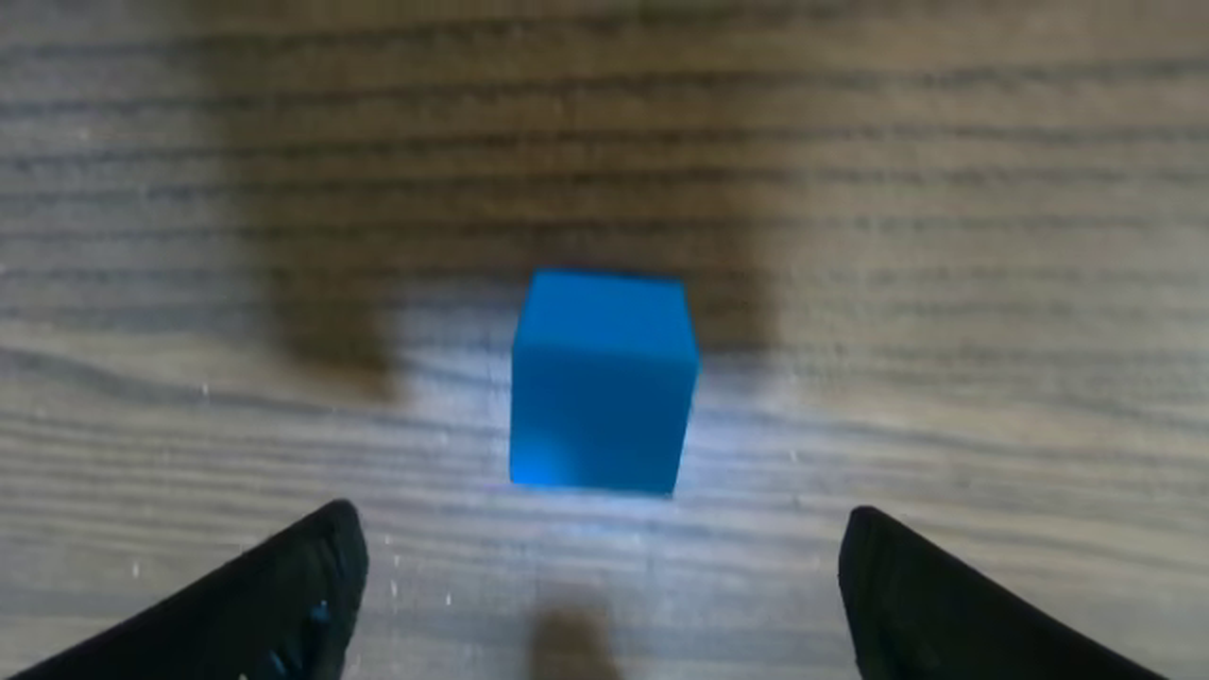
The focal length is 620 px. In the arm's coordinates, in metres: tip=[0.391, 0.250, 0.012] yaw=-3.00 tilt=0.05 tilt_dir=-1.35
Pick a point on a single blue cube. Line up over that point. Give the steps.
Single blue cube: at (605, 407)
Spot straight below the gripper: (606, 437)
Gap right in the image ≈ -0.001 m
Gap up in the image ≈ 0.023 m
Image right, in the arm's axes = (cos(yaw), sin(yaw)) = (cos(-3.00), sin(-3.00)) = (-0.990, -0.141)
Image up, in the arm's axes = (-sin(yaw), cos(yaw)) = (0.141, -0.990)
Move = gap right × image right + gap up × image up = -0.001 × (-0.990, -0.141) + 0.023 × (0.141, -0.990) = (0.004, -0.023) m
Goal = tip + move = (0.391, 0.250) + (0.004, -0.023) = (0.395, 0.227) m
Distance to move = √(0.004² + (-0.023)²) = 0.023 m
Lined up already (within 0.02 m)? 0.023 ≥ 0.02, so no
